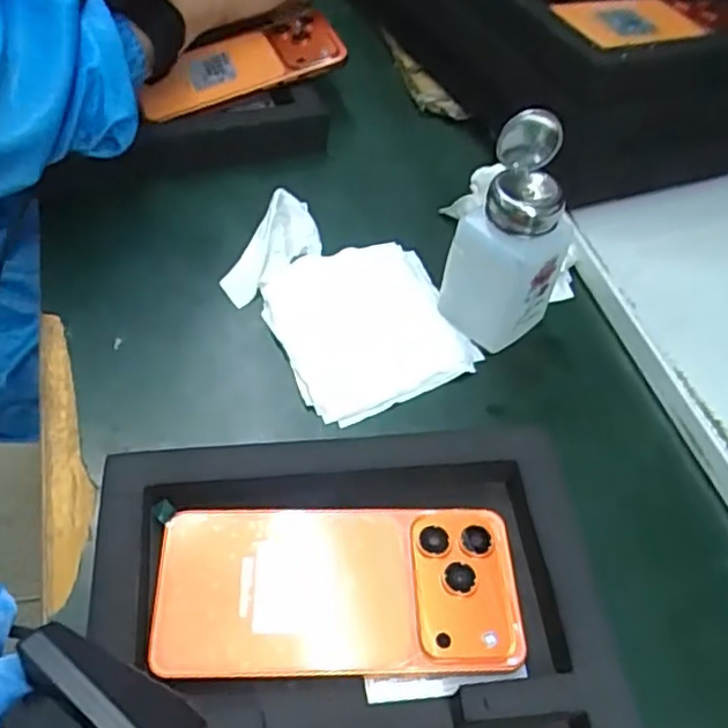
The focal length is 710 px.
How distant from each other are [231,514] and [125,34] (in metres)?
0.320

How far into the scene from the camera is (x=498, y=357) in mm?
439

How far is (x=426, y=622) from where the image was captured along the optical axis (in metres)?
0.316

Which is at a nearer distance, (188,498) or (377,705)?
(377,705)

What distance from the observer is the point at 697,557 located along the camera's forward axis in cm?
35.9

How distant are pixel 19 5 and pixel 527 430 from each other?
1.180ft

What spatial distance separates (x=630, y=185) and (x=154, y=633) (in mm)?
423

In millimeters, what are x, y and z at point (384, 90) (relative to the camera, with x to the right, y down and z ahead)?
(17, -232, 601)

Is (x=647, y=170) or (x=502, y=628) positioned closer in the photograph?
(x=502, y=628)

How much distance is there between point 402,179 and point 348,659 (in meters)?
0.354

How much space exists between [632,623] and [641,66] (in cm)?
32.8

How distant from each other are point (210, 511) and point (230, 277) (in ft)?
0.563

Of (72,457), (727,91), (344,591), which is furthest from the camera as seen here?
(727,91)

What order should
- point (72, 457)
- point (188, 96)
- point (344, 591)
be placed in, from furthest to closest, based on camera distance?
1. point (188, 96)
2. point (72, 457)
3. point (344, 591)

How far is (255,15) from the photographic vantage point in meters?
0.551

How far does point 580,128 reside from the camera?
45.4 centimetres

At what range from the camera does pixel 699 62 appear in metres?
0.449

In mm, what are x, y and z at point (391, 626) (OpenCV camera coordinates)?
(12, 117, 314)

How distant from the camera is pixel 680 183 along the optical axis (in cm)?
52.0

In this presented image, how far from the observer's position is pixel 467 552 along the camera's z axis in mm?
336

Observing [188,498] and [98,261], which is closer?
[188,498]

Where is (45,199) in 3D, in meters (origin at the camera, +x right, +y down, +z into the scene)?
(-0.224, -0.116, 0.499)

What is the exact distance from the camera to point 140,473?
336 mm
